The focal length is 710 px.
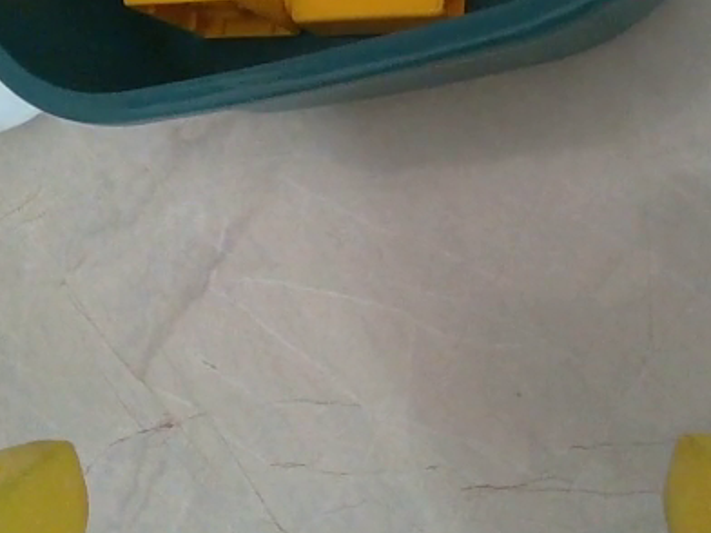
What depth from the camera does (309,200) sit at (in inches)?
7.36

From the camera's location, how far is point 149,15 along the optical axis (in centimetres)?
18.6

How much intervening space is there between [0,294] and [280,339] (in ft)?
0.35

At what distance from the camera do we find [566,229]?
0.523ft

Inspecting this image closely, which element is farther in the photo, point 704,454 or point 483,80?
point 483,80

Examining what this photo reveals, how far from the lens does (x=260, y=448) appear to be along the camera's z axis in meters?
0.20

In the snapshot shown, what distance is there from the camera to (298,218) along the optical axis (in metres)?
0.19

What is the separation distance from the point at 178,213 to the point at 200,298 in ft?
0.08

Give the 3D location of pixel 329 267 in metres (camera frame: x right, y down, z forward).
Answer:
(-0.007, 0.000, 0.186)

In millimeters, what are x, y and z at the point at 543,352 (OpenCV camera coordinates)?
(43, 19, 163)

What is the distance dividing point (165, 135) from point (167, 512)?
0.359 feet

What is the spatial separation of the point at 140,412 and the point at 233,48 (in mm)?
109

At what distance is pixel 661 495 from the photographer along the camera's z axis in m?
0.15

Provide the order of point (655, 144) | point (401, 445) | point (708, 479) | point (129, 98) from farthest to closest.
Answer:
point (401, 445) → point (655, 144) → point (129, 98) → point (708, 479)

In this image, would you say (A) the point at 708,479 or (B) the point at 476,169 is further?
(B) the point at 476,169

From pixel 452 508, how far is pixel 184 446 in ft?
0.26

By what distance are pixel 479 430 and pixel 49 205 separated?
151 mm

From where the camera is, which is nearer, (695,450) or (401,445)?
(695,450)

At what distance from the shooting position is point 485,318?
0.553 feet

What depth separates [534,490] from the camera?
0.545ft

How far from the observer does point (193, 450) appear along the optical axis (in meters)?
0.21

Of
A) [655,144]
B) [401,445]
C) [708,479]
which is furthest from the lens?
[401,445]

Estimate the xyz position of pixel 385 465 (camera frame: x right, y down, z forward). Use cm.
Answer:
(0.8, 4.9, 18.2)
